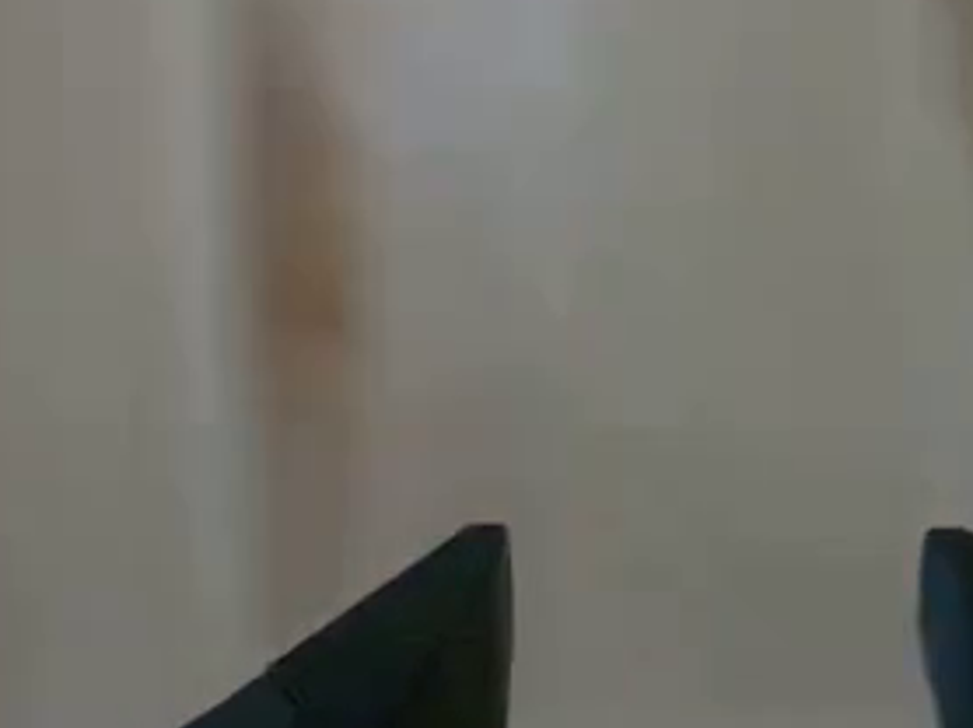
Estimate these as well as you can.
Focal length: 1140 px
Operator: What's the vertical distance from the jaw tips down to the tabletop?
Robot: roughly 0.044 metres
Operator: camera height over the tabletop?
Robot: roughly 0.152 metres
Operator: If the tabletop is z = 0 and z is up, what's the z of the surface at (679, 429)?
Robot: roughly 0.000 metres
